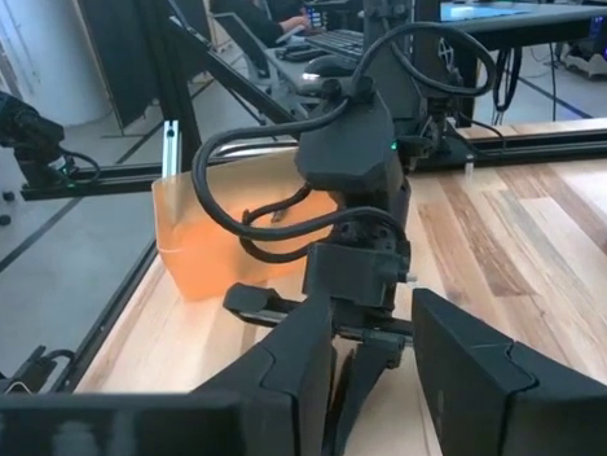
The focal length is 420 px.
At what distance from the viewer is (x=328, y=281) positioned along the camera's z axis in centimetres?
26.1

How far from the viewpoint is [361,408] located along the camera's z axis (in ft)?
0.98

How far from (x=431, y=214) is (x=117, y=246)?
2.11 metres

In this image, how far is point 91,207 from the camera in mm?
2738

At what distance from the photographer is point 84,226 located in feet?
8.32

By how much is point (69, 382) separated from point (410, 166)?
0.33 meters

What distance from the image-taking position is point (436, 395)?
0.08 m

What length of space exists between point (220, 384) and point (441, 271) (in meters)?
0.39

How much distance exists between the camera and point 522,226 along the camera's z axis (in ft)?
1.54

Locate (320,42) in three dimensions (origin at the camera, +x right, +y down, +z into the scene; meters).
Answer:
(0.048, -0.510, 1.154)

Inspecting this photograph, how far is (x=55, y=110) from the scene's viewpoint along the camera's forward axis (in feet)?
12.51

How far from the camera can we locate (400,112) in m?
0.33

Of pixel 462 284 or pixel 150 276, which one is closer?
pixel 462 284

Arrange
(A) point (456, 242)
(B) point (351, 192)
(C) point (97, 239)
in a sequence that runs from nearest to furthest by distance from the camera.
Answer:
(B) point (351, 192), (A) point (456, 242), (C) point (97, 239)

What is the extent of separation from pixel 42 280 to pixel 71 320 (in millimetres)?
429

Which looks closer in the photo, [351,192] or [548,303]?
[351,192]

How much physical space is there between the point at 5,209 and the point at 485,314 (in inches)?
128.34

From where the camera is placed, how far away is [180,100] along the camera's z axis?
0.60 m

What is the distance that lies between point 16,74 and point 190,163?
3896mm

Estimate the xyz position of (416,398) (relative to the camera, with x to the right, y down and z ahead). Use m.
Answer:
(0.083, 0.124, 0.300)

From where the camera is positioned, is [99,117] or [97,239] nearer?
[97,239]

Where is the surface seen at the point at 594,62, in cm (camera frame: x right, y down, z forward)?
(272.6, -154.7, 373.0)

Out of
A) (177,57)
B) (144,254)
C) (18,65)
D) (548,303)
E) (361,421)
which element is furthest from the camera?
(18,65)
